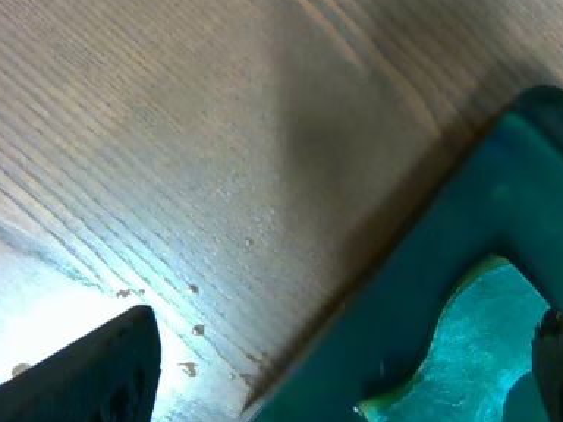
Measure the sideways offset of the green sponge from the jaws.

2.2 in right

Project the fingertip-to-green sponge vector onto the approach axis: how long is it?

3.9 in

In the wrist cam, what up/down offset separates the end effector's pointing axis from the green sponge?

5.8 in down

